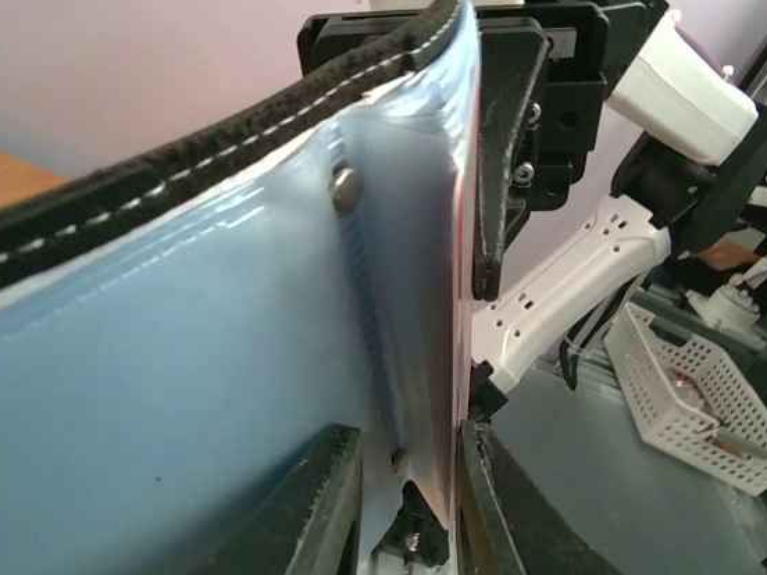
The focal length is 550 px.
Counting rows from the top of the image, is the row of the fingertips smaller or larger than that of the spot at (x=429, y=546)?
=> The row number is smaller for the fingertips.
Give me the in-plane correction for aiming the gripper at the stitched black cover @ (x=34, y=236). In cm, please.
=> Move the gripper 3.3 cm to the left and 5.3 cm up.
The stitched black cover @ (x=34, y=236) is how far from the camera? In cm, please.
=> About 4.7 cm from the camera.
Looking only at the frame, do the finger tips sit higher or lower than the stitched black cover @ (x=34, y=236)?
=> The finger tips are lower in the frame.
